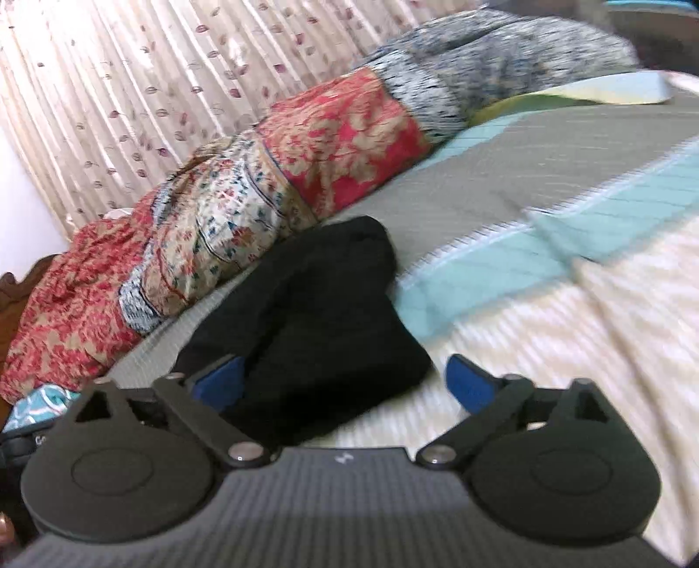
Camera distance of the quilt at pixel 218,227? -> 53.2 cm
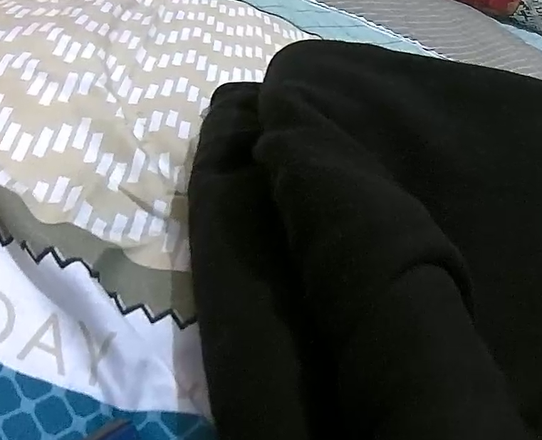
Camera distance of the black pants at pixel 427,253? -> 12.8 cm
